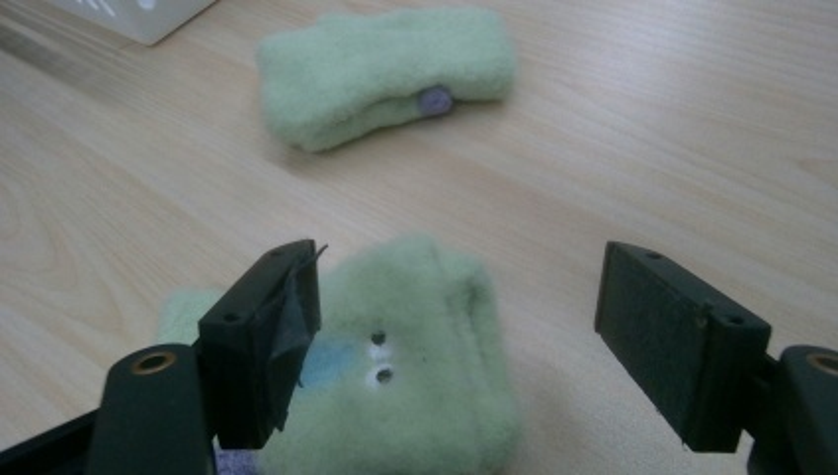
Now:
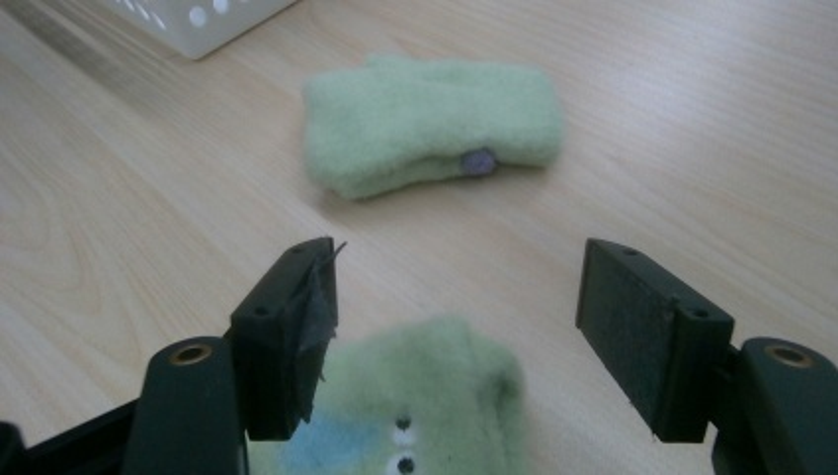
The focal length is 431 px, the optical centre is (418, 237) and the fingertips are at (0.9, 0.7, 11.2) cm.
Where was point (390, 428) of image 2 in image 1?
[365, 344]
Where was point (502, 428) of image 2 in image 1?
[476, 332]
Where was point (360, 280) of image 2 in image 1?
[331, 225]
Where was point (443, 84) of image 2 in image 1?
[392, 30]
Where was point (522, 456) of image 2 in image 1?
[498, 359]
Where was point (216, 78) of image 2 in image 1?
[173, 60]
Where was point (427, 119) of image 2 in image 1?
[379, 62]
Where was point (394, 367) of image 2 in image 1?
[363, 284]
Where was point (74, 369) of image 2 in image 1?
[56, 341]
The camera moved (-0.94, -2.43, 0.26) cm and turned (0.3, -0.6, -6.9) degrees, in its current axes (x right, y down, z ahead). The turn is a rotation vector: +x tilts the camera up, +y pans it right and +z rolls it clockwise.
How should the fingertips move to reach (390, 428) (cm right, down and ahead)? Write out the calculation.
Match in image 1: (365, 344)
Lens distortion: small
With the camera's turn undone = (365, 344) rotated by (-0.3, 0.6, 6.9) degrees = (357, 339)
Parallax in y = 339 - 428 = -89 px
Pixels from centre = 339 - 237 = 102 px
Depth = (focal length * move down - pixels from centre * move ahead) / parallax = (431 * (-2.43) - 102 * 0.26) / (-89) = (-1047.33 - 26.52) / (-89) = -1073.85 / (-89) = 12.1 cm
Right of the camera = (x - centre x) * depth / focal length = (390 - 418) * 12.1 / 431 = -0.8 cm
Down from the camera = (y - centre y) * depth / focal length = (428 - 237) * 12.1 / 431 = 5.4 cm
Offset = (right, down, depth) - fingertips = (-0.8, 5.4, 12.1) - (0.9, 0.7, 11.2) = (-1.7, 4.7, 0.9) cm
Would the fingertips close on that exact spot? no
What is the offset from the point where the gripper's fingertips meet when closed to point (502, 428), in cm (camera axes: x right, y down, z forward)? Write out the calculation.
Match in image 1: (476, 332)
Lens distortion: small
With the camera's turn undone = (476, 332) rotated by (-0.3, 0.6, 6.9) degrees = (469, 341)
Parallax in y = 341 - 428 = -87 px
Pixels from centre = 341 - 237 = 104 px
Depth = (focal length * move down - pixels from centre * move ahead) / parallax = (431 * (-2.43) - 104 * 0.26) / (-87) = (-1047.33 - 27.04) / (-87) = -1074.37 / (-87) = 12.3 cm
Right of the camera = (x - centre x) * depth / focal length = (502 - 418) * 12.3 / 431 = 2.4 cm
Down from the camera = (y - centre y) * depth / focal length = (428 - 237) * 12.3 / 431 = 5.5 cm
Offset = (right, down, depth) - fingertips = (2.4, 5.5, 12.3) - (0.9, 0.7, 11.2) = (1.5, 4.8, 1.1) cm
Would the fingertips close on that exact spot? no
